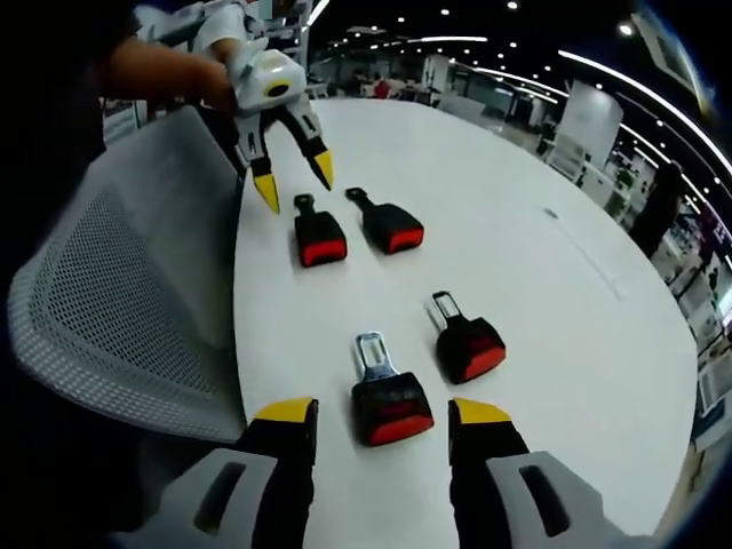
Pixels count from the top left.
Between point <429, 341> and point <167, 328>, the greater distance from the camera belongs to point <429, 341>.
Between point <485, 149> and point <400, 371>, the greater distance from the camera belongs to point <485, 149>.
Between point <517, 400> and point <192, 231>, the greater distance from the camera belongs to point <192, 231>.
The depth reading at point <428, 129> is 78 cm.
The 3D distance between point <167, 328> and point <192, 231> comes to 14 cm.
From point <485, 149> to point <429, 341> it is 82 cm.
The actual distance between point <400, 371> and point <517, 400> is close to 12 cm.
